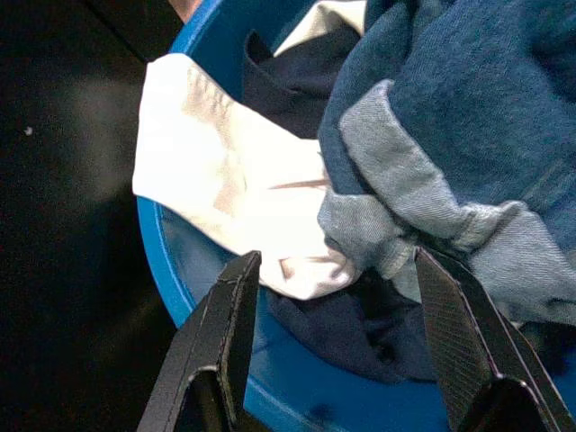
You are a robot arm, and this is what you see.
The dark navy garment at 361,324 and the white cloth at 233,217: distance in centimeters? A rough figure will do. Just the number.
10
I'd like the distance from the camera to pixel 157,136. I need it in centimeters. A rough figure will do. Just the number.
20
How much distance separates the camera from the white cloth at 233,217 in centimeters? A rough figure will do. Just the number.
22
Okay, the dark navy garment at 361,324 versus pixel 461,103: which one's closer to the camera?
pixel 461,103
